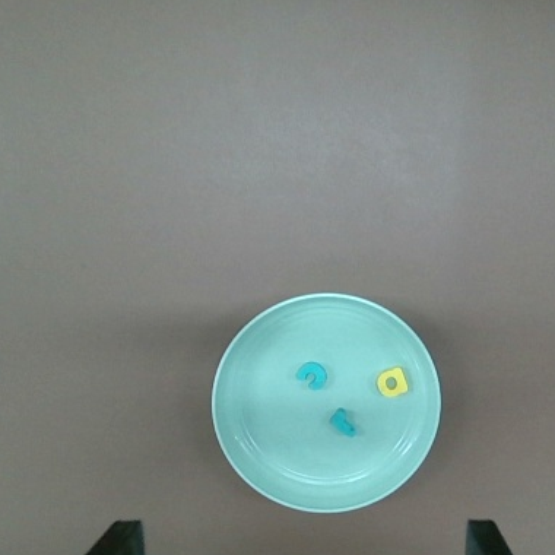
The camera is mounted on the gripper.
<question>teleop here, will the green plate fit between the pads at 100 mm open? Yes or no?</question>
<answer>No</answer>
